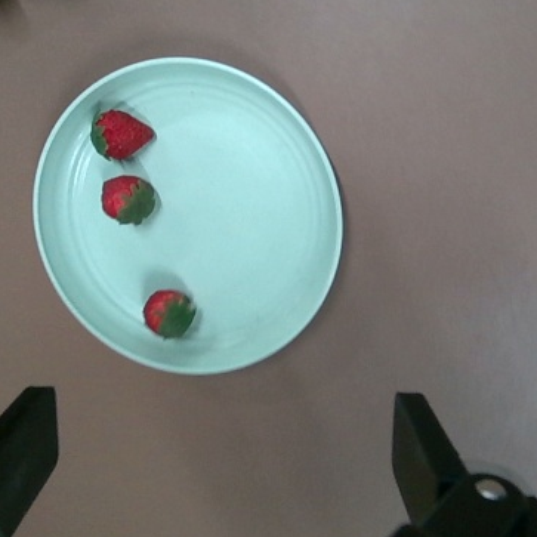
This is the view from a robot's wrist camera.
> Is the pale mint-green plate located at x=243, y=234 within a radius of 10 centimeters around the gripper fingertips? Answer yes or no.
no
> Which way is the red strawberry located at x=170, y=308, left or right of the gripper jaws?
left
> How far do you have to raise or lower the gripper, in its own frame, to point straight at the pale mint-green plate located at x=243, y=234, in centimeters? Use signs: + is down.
-3
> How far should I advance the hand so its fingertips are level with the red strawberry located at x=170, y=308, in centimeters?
20
